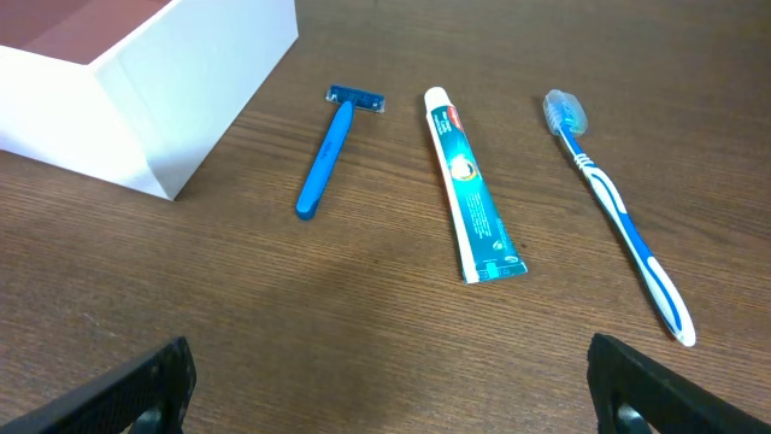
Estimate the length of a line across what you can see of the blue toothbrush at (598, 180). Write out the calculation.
Real size ≈ 18.9 cm
Endpoints: (551, 90), (684, 344)
Size in pixels = √((684 − 551)² + (344 − 90)²) = 287 px
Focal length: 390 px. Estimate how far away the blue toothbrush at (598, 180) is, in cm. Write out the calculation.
Distance from the camera = focal length × real size ÷ size in pixels = 390 × 18.9 ÷ 287 = 25.7 cm
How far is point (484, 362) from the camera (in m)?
0.193
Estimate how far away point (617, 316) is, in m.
0.211
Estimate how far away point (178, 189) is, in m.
0.240
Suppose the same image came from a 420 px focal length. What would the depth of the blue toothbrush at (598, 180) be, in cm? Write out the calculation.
Distance from the camera = focal length × real size ÷ size in pixels = 420 × 18.9 ÷ 287 = 27.7 cm
